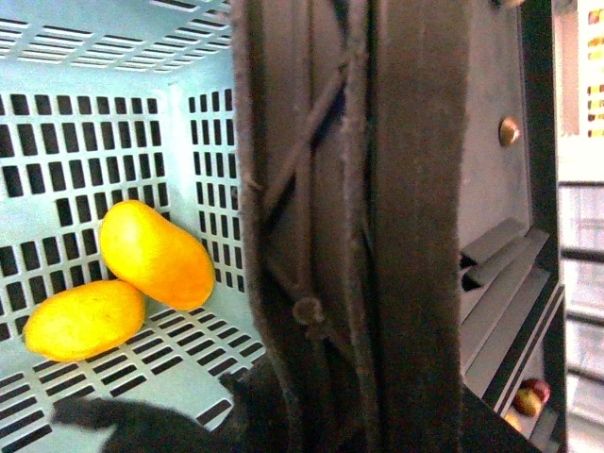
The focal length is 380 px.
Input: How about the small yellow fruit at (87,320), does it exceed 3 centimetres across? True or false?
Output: true
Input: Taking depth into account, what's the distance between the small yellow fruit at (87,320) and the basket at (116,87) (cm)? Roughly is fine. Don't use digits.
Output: eighteen centimetres
